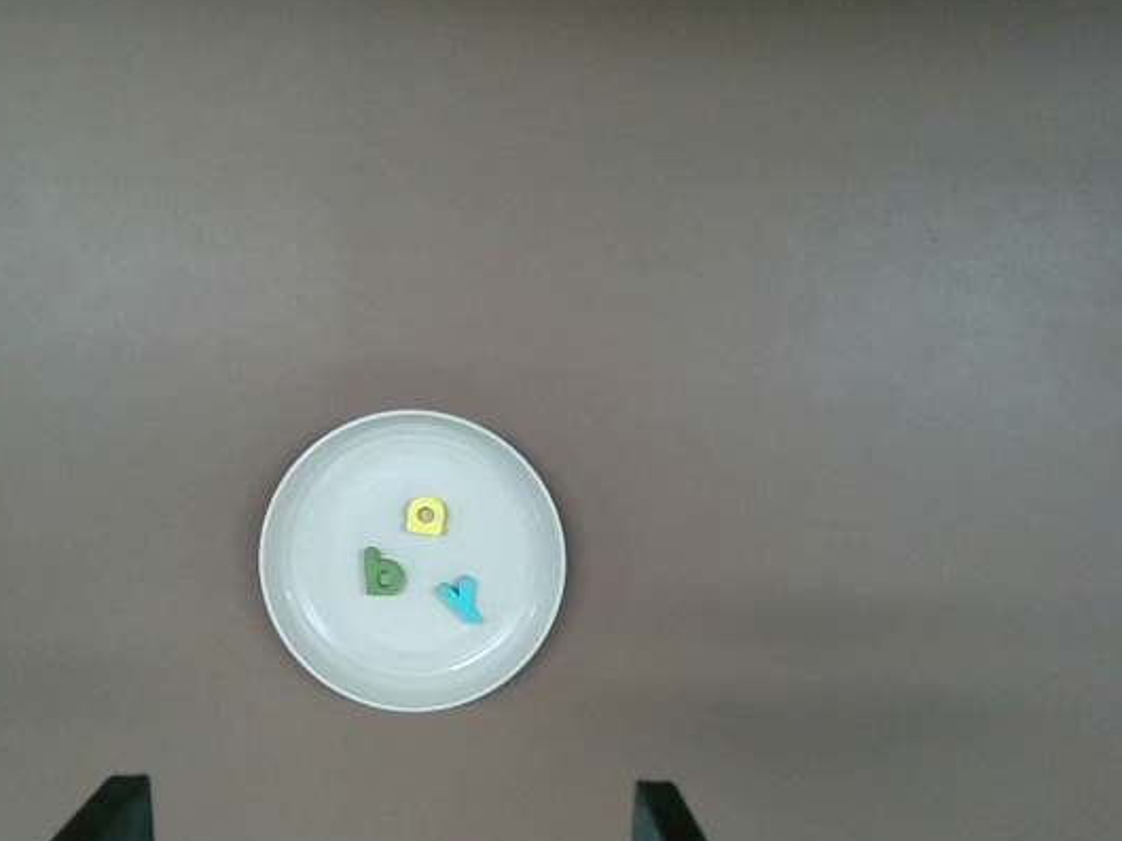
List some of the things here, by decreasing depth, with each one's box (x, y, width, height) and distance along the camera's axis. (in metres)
1. white plate: [258, 411, 307, 301]; 0.550 m
2. green letter b: [362, 547, 42, 48]; 0.550 m

